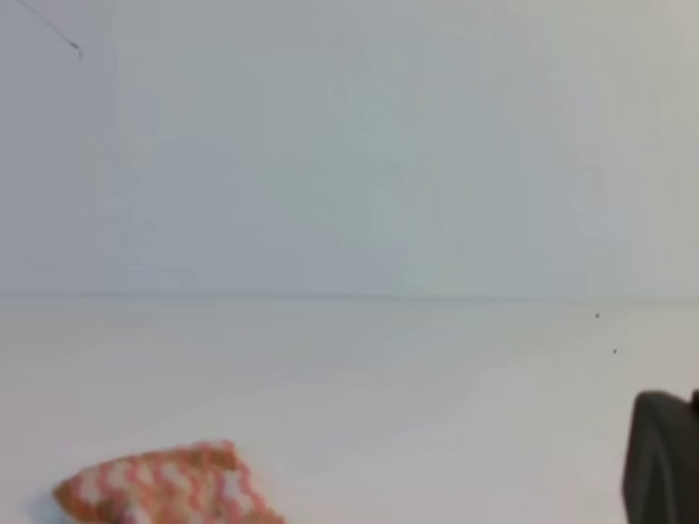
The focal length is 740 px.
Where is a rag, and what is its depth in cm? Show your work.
Location: (167, 484)
Endpoints: (60, 482), (254, 482)
Apparent span = 254 - 60 = 194 px
Physical span ≈ 9.9 cm
Distance from the camera = focal length × physical span / apparent span = 740 × 9.9 / 194 = 37.8 cm
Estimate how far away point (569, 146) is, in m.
0.641
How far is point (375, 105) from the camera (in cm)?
61.6
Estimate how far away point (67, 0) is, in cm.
56.4
